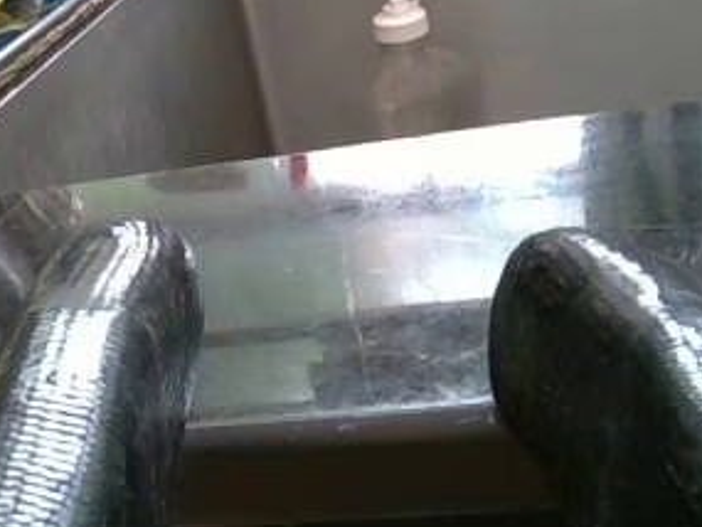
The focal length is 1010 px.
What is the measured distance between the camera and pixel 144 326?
0.253ft

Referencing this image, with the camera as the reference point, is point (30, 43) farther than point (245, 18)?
No

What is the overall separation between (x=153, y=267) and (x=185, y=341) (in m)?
0.012

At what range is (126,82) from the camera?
402 millimetres

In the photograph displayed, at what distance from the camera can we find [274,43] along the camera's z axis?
59.3 cm

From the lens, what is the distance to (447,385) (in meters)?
0.118

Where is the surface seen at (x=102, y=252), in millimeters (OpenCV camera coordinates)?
(-22, -1, 88)

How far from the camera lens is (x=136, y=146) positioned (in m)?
0.406

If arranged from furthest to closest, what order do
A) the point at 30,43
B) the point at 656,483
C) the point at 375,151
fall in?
the point at 30,43 → the point at 375,151 → the point at 656,483

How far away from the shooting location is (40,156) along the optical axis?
1.066 ft

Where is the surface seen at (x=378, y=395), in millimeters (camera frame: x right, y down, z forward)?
(3, 15, 118)

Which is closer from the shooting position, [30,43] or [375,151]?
[375,151]

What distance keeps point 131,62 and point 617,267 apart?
1.176 feet

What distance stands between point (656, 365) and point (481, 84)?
54.1 centimetres

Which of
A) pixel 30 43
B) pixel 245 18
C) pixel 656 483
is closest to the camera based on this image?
pixel 656 483

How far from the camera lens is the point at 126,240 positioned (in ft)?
0.302

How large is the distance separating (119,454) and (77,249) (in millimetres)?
31

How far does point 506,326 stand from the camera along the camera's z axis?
102 millimetres

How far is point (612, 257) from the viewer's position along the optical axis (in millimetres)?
84

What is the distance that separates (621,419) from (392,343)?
0.053m

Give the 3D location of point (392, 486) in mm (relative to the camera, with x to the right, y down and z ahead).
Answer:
(5, 25, 116)

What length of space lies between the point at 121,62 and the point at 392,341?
30.8cm
